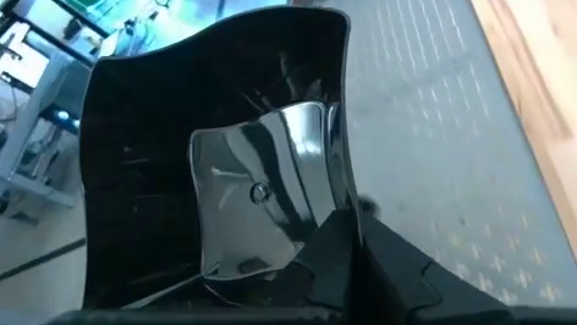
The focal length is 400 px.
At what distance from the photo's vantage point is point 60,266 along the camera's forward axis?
2.840m

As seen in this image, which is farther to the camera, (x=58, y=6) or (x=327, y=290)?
(x=58, y=6)

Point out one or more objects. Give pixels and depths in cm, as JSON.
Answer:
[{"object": "square plate", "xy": [215, 159], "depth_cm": 16.1}]

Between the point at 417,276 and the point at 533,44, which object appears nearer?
the point at 417,276

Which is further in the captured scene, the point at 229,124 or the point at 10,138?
the point at 10,138

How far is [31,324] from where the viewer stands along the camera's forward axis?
2.599m

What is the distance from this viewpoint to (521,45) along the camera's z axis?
365 mm

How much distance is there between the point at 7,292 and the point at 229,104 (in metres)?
3.858

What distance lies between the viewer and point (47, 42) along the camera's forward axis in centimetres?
367.3

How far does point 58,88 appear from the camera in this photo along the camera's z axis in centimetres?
315.3

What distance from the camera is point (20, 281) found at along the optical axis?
3147 millimetres

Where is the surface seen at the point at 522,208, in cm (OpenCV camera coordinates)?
(18.4, 3.6, 29.8)

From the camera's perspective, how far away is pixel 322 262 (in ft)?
0.243

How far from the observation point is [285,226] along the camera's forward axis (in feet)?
0.464

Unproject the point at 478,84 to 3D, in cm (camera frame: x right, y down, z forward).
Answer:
(10.8, -4.4, 21.7)

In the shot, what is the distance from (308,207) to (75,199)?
3.514m

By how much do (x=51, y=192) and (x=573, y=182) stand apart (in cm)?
354.4

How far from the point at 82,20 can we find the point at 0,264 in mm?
2395
